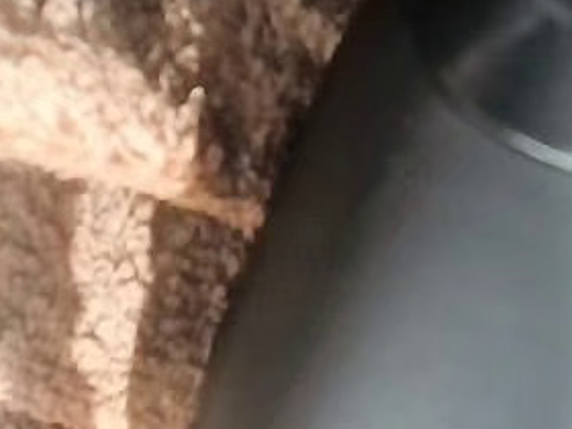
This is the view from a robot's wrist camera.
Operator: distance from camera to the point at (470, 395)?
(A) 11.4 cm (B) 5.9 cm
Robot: B
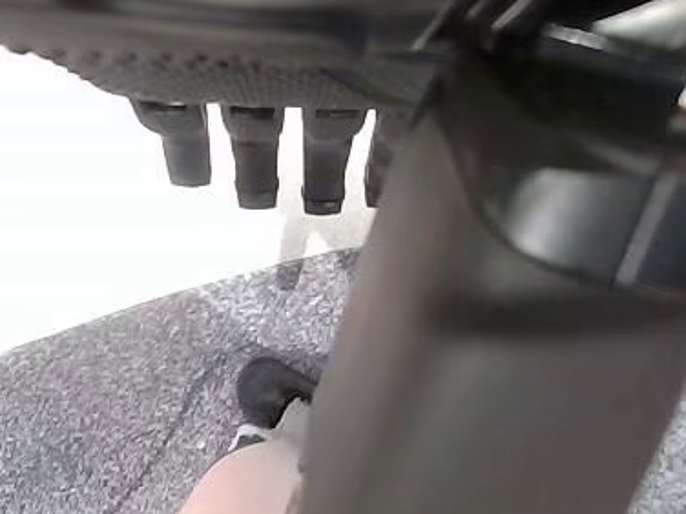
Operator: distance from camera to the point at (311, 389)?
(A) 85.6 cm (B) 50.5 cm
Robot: B
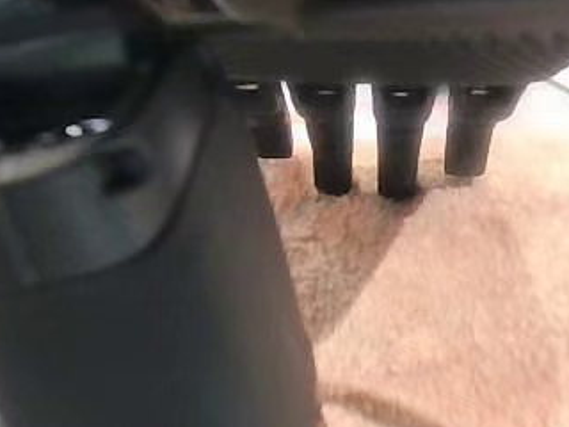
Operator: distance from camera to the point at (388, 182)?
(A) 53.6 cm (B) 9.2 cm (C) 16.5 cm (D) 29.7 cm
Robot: C
